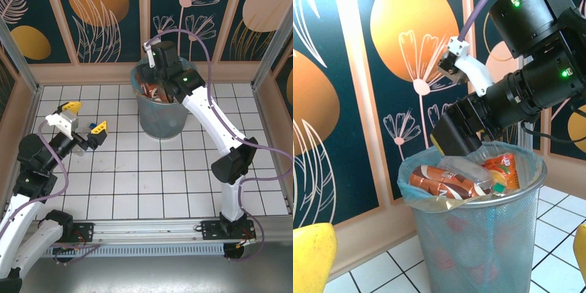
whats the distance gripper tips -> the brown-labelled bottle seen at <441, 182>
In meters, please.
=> 0.286
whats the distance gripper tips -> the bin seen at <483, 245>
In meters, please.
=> 0.287
